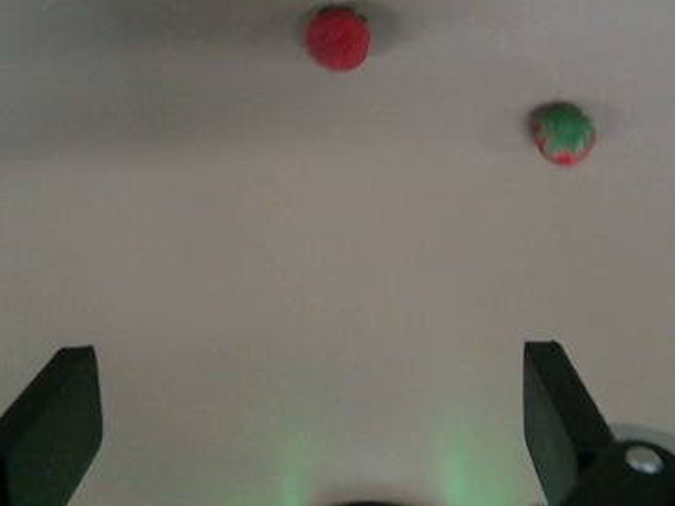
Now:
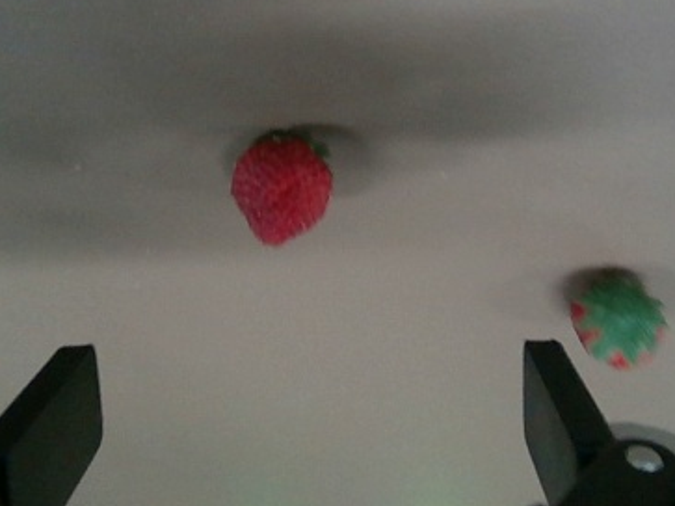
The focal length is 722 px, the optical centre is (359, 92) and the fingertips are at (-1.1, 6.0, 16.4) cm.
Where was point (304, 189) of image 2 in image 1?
[354, 34]
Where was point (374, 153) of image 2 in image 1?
[395, 20]
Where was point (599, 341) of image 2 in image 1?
[551, 143]
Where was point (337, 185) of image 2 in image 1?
[372, 41]
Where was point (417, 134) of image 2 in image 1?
[424, 7]
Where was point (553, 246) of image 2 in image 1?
[518, 88]
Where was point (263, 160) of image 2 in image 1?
[324, 21]
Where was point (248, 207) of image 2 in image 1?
[317, 48]
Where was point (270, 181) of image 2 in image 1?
[332, 29]
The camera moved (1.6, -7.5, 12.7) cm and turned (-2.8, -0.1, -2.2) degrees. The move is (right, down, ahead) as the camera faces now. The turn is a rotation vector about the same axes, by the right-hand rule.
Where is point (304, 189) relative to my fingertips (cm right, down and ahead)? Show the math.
In image 1: (354, 34)
Lens distortion: small
Corrected for the turn = (354, 34) rotated by (2.8, 0.1, 2.2) degrees = (358, -2)
Shift in y = -2 − 189 = -191 px
Pixels from centre = -2 − 92 = -94 px
Depth = (focal length × move down − pixels from centre × move ahead) ÷ shift = (722 × (-7.5) − (-94) × 12.7) ÷ (-191) = (-5415 − (-1193.8)) ÷ (-191) = -4221.2 ÷ (-191) = 22.1 cm
Right of the camera = (x − centre x) × depth ÷ focal length = (304 − 359) × 22.1 ÷ 722 = -1.7 cm
Down from the camera = (y − centre y) × depth ÷ focal length = (189 − 92) × 22.1 ÷ 722 = 3.0 cm
Offset = (right, down, depth) − fingertips = (-1.7, 3.0, 22.1) − (-1.1, 6.0, 16.4) = (-0.6, -3.0, 5.7) cm
Would the fingertips close on that exact spot? no
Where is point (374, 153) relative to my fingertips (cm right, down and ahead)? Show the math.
In image 1: (395, 20)
Lens distortion: small
Corrected for the turn = (395, 20) rotated by (2.8, 0.1, 2.2) degrees = (400, -14)
Shift in y = -14 − 153 = -167 px
Pixels from centre = -14 − 92 = -106 px
Depth = (focal length × move down − pixels from centre × move ahead) ÷ shift = (722 × (-7.5) − (-106) × 12.7) ÷ (-167) = (-5415 − (-1346.2)) ÷ (-167) = -4068.8 ÷ (-167) = 24.4 cm
Right of the camera = (x − centre x) × depth ÷ focal length = (374 − 359) × 24.4 ÷ 722 = 0.5 cm
Down from the camera = (y − centre y) × depth ÷ focal length = (153 − 92) × 24.4 ÷ 722 = 2.1 cm
Offset = (right, down, depth) − fingertips = (0.5, 2.1, 24.4) − (-1.1, 6.0, 16.4) = (1.6, -3.9, 8.0) cm
Would the fingertips close on that exact spot? no
